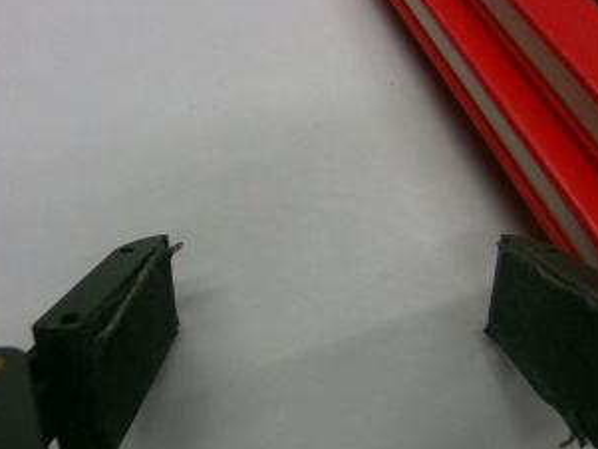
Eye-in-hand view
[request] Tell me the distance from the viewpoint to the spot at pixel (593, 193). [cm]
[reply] 9.7 centimeters
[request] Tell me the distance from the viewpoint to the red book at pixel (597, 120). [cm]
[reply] 9.9 centimeters
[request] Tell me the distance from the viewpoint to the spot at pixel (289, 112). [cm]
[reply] 14.0 centimeters
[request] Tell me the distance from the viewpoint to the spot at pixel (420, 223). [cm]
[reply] 12.2 centimeters
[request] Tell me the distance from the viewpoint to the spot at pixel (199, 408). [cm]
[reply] 9.6 centimeters
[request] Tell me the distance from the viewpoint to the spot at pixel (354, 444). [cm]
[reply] 9.4 centimeters
